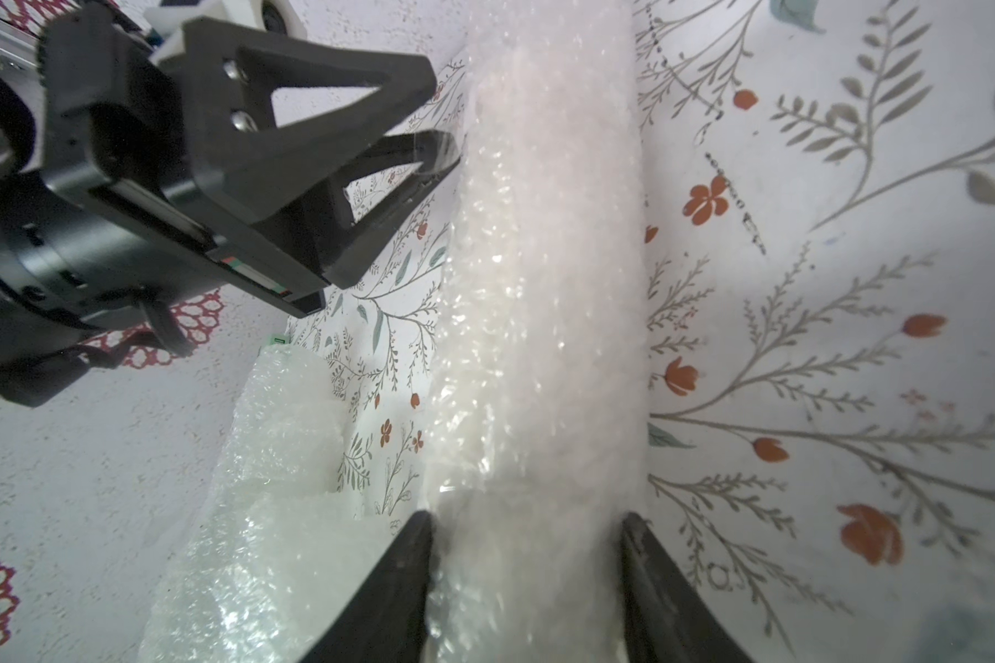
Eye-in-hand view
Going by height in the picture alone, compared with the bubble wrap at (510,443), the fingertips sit lower.
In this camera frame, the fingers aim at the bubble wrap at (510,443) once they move up.
